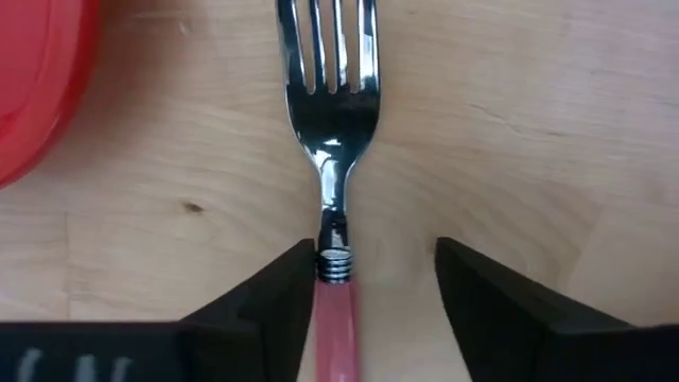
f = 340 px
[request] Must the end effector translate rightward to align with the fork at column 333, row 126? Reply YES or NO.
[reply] NO.
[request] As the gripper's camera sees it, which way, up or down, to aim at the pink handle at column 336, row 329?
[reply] Down.
